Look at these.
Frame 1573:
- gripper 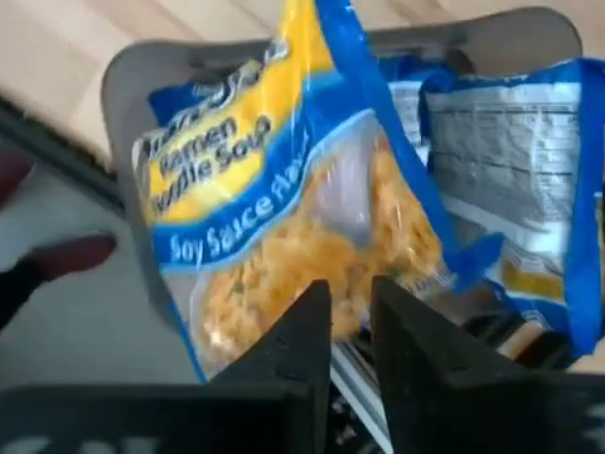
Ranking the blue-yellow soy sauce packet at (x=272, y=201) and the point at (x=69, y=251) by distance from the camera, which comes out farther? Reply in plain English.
The point at (x=69, y=251) is farther.
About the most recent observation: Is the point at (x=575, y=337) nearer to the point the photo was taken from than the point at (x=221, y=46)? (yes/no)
yes
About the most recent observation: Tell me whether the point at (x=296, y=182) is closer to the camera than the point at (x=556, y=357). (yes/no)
yes
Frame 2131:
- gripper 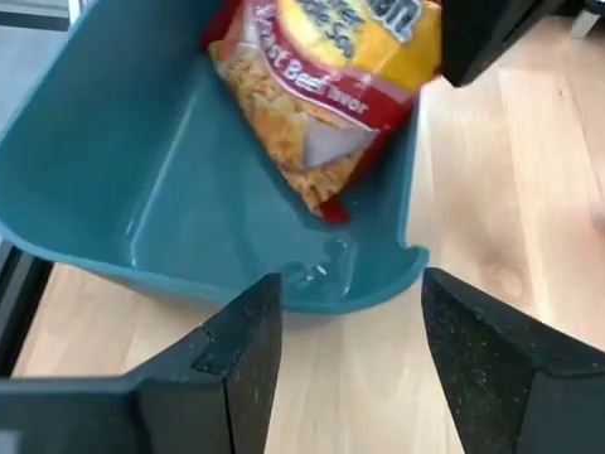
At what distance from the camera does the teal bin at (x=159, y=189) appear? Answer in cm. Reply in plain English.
Approximately 21 cm.
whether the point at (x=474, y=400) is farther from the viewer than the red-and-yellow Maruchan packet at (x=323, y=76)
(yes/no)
no
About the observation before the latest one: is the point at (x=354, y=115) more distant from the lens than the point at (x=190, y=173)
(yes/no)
no
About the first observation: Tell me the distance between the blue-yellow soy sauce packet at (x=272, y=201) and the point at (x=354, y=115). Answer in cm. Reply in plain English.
I'd say 3 cm.
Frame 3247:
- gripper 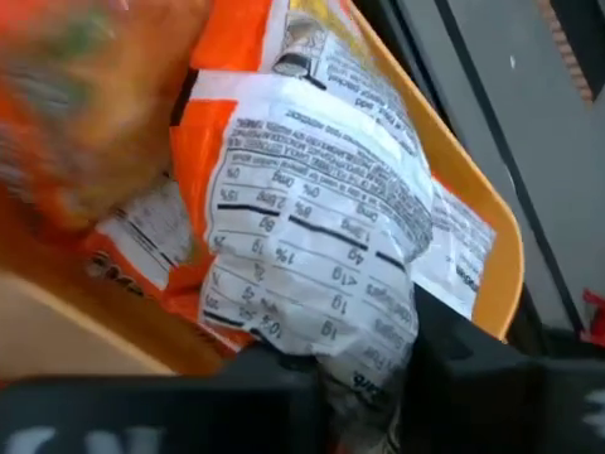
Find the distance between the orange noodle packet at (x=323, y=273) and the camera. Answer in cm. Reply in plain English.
7 cm, roughly.
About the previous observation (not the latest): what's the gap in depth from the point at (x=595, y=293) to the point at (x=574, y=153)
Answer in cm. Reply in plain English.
The gap is 4 cm.
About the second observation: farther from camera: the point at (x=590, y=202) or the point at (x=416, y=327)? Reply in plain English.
The point at (x=590, y=202) is the farther one.
